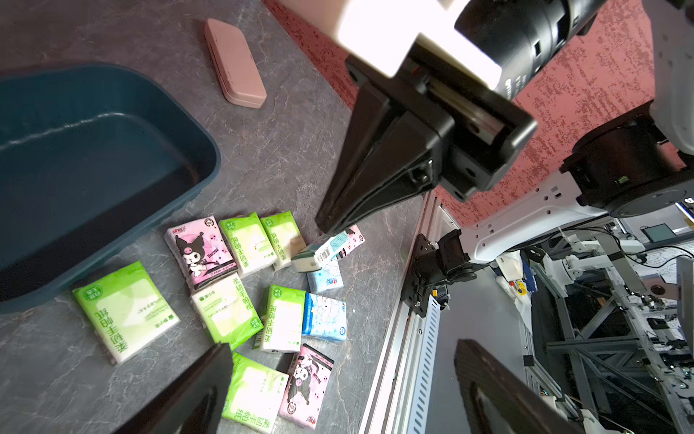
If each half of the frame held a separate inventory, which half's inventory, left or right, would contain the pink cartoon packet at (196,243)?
Left.

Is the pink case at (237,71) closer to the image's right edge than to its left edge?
No.

